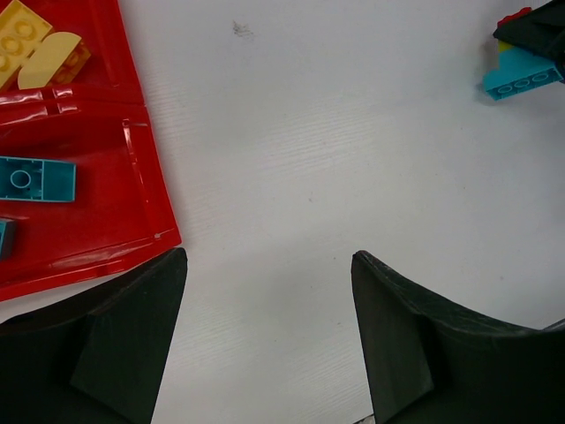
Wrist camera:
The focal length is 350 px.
Query: Which of the two, point column 561, row 236 or point column 278, row 336, is further from the camera?
Result: point column 561, row 236
Query: i need the depth for point column 280, row 34
Use cm. No need to be exact. Just the number.
Result: 34
Query: Point column 324, row 254 is how far from the camera (cm)? No need to be exact. Just the number.
Result: 37
Query: how far apart point column 561, row 236 and point column 280, row 34
Use cm. No need to be exact. Just the number.
Result: 44
Query: What's the range from the camera to point column 413, row 91 (cm)? No need to be exact. Just the number.
Result: 38
